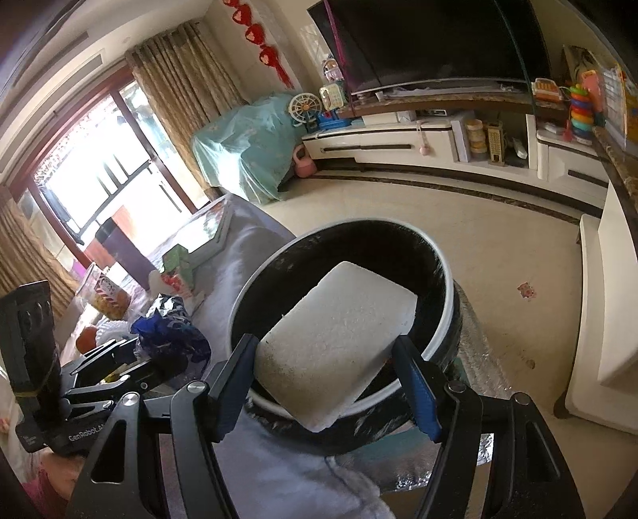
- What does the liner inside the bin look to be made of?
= Thin black plastic
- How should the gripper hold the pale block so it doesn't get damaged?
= Grip it gently by its opposite sides, without squeezing hard enough to dent or crack it.
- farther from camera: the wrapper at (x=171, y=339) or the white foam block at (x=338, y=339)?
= wrapper
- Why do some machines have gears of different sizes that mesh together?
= Gears of different sizes let a machine trade speed for turning force, or the other way round.
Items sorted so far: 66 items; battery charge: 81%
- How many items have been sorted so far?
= 66 items
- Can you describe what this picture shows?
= A black two-fingered gripper holds a white block over a lined bin in a living room with a large TV, curtains and a cluttered covered surface.
